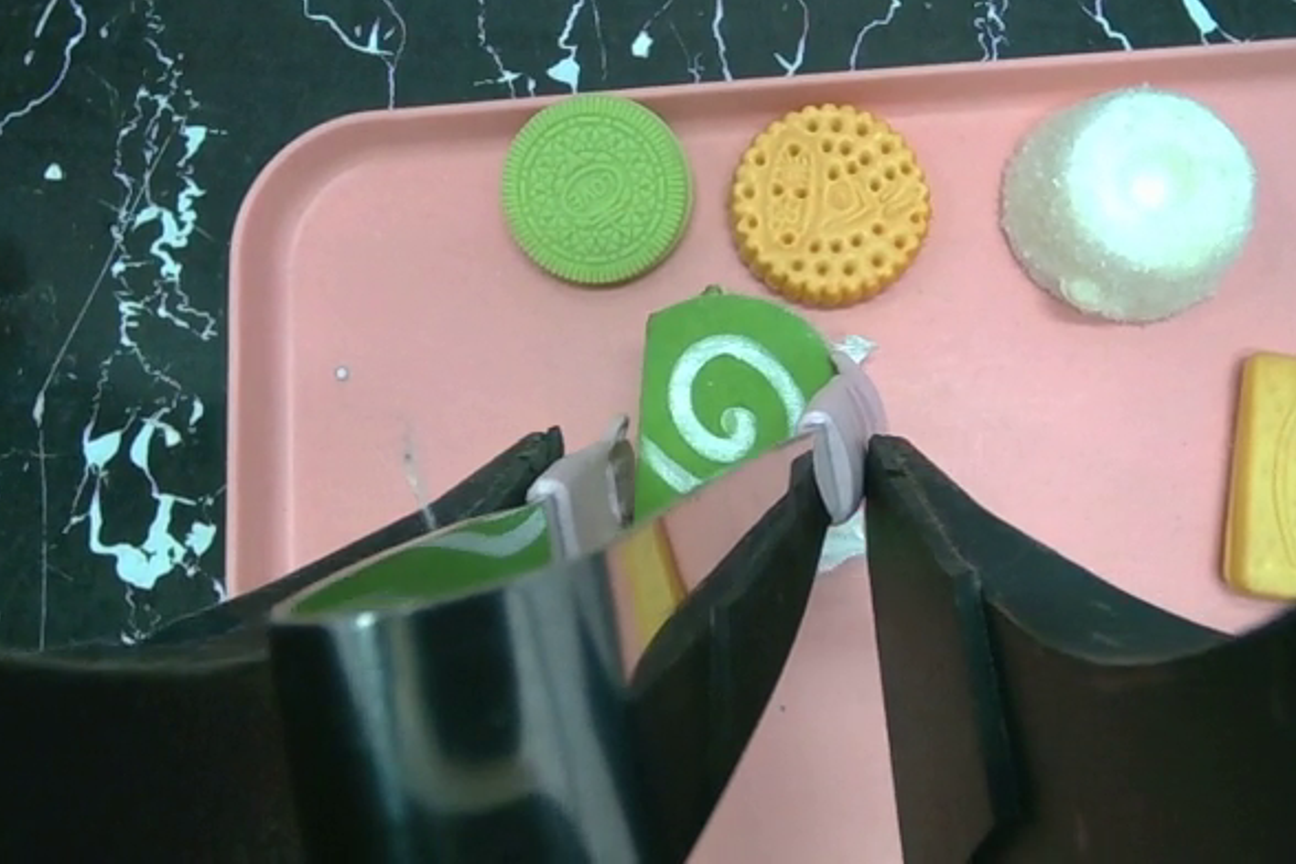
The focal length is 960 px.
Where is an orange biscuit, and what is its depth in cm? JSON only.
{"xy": [832, 212], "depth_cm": 22.7}
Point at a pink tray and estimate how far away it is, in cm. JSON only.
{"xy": [1065, 411], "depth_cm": 22.8}
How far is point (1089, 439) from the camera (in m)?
0.227
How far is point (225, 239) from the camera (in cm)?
24.1
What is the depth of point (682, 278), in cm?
23.4
